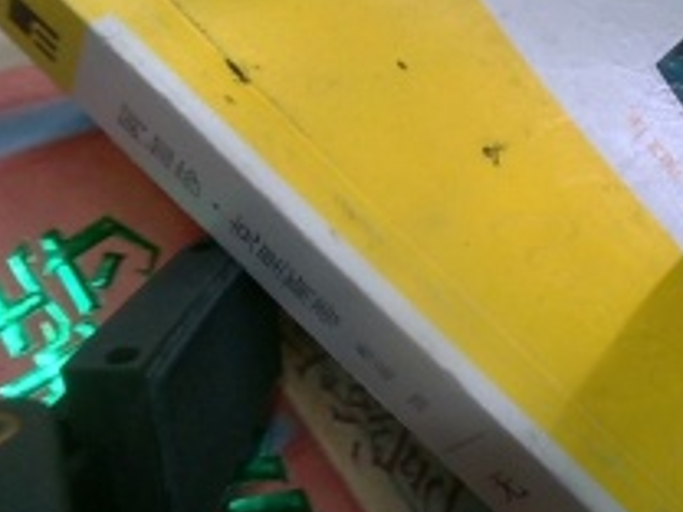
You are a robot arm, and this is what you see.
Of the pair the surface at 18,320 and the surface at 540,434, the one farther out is the surface at 18,320.
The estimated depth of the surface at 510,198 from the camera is 8.1 centimetres.
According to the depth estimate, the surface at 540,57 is 8.8 centimetres from the camera.
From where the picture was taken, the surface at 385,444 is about 10.6 centimetres away.
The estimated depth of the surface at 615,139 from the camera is 8.9 centimetres.
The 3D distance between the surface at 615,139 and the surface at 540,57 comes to 1.5 centimetres.
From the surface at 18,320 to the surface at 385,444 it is 5.3 centimetres.
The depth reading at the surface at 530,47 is 8.7 centimetres.
